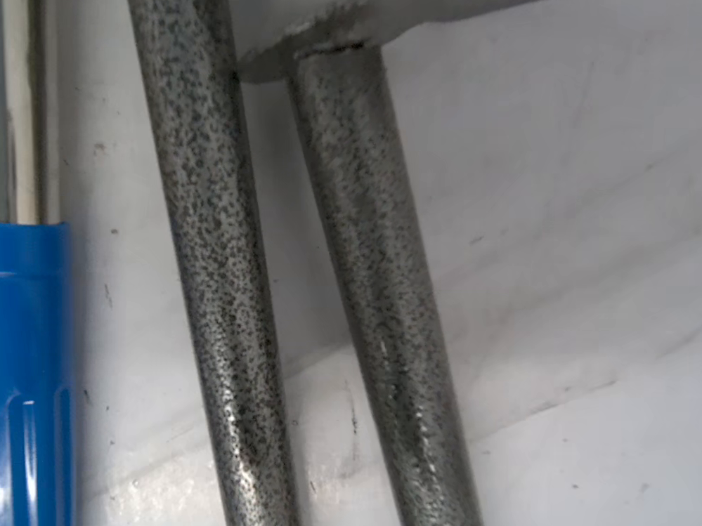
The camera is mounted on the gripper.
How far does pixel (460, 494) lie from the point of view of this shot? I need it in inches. 4.7 inches
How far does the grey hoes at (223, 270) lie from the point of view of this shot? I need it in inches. 4.2 inches
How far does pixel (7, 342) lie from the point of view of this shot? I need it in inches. 4.2 inches
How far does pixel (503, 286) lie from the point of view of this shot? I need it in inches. 5.5 inches
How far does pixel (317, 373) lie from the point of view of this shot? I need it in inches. 5.5 inches
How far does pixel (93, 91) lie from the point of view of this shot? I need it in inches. 5.0 inches
